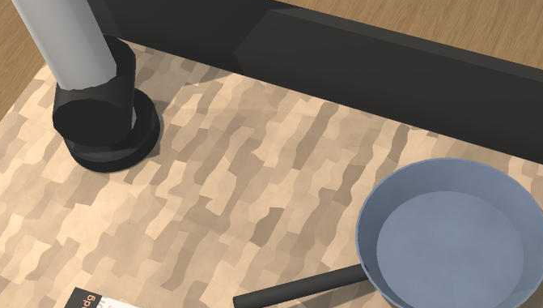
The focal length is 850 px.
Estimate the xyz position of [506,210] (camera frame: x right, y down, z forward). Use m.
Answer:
(0.310, 0.074, 1.130)

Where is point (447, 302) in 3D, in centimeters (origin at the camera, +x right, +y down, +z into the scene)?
(22.0, 18.6, 107.2)

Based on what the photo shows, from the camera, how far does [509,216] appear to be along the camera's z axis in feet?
3.704

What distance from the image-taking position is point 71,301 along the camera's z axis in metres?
1.113

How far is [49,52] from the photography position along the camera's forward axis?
3.528 feet

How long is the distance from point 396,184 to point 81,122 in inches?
17.23

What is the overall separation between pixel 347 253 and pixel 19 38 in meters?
1.683

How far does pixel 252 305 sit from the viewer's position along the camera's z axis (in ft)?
3.366

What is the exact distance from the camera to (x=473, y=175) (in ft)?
3.758

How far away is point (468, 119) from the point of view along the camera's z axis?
1203 mm

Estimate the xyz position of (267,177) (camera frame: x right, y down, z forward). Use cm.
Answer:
(-0.6, 3.3, 121.3)

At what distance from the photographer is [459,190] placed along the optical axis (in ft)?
3.806

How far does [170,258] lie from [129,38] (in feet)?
1.450

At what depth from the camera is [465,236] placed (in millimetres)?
1122

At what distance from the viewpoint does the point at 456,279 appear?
3.572 feet
